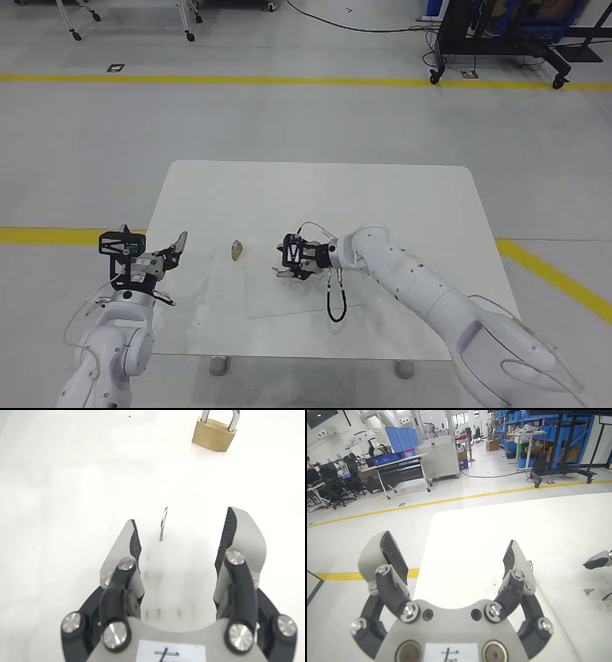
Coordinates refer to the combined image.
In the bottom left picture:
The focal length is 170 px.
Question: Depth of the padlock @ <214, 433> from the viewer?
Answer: About 17.5cm

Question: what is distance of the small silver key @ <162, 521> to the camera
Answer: About 17.0cm

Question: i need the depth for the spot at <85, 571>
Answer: About 16.2cm

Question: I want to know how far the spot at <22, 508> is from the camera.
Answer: About 17.7cm

